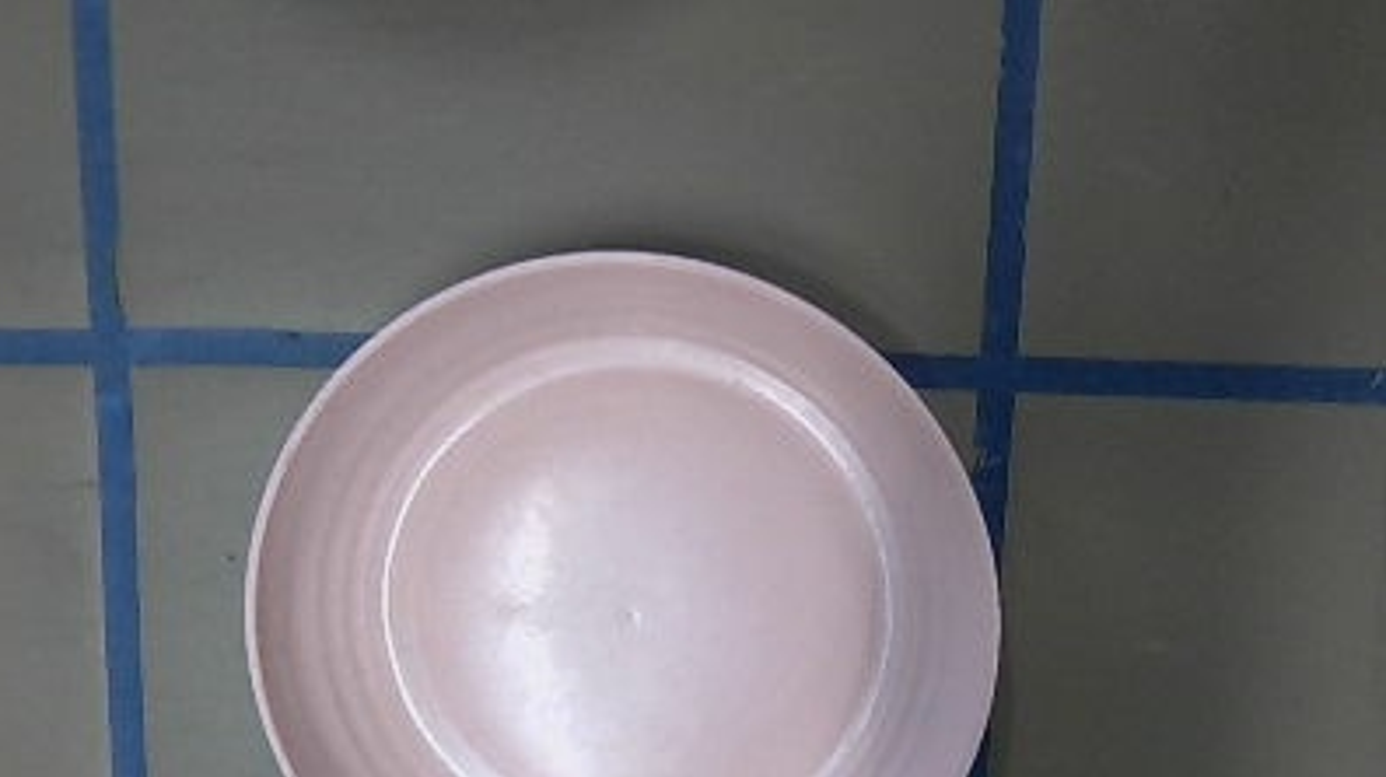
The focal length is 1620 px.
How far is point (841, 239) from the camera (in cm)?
43.8
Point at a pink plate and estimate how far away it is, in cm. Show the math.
Location: (621, 603)
Endpoints: (250, 619), (995, 619)
Size in pixels = 995 - 250 = 745 px
Actual size: about 20.3 cm
Depth = focal length * actual size / size in pixels = 1620 * 20.3 / 745 = 44.1 cm
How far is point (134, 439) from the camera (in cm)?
45.3
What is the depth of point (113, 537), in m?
0.459
